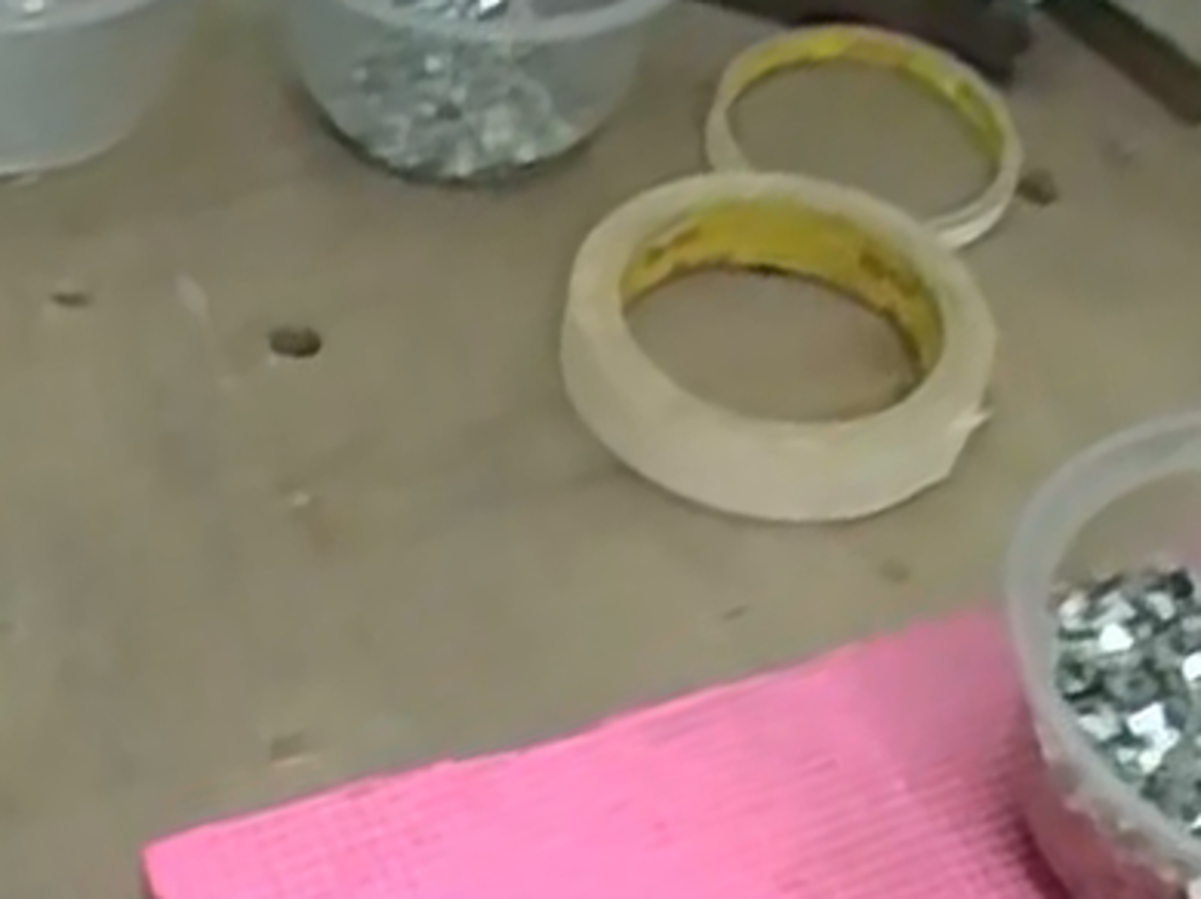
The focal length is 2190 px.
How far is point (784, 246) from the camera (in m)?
0.509
